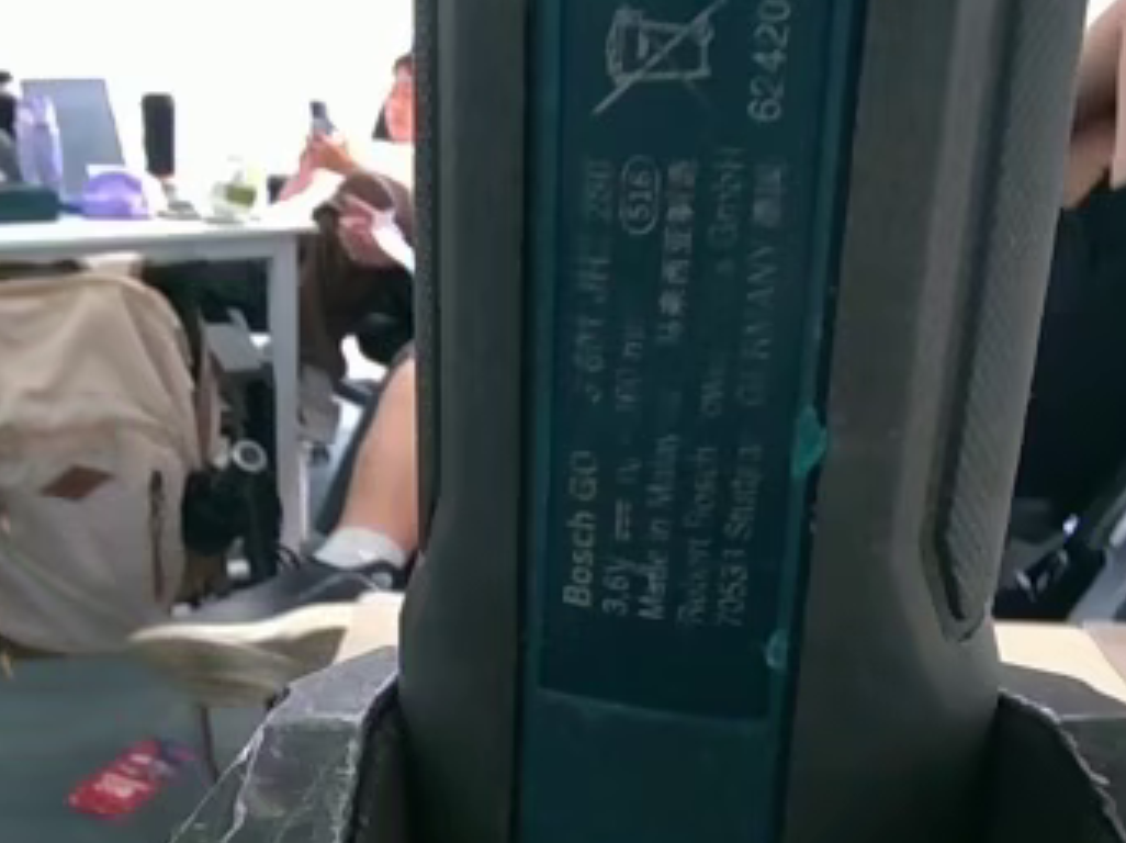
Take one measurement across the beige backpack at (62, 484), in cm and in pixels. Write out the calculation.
Actual size ≈ 38.6 cm
Edges: (62, 274), (62, 653)
Apparent size = 653 - 274 = 379 px
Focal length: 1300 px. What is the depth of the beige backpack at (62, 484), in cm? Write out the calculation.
Depth = focal length * actual size / apparent size = 1300 * 38.6 / 379 = 132.4 cm
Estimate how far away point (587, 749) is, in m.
0.07
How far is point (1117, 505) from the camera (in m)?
1.16
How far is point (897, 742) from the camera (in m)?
0.07
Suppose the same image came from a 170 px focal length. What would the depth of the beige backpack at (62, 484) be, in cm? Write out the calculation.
Depth = focal length * actual size / apparent size = 170 * 38.6 / 379 = 17.3 cm
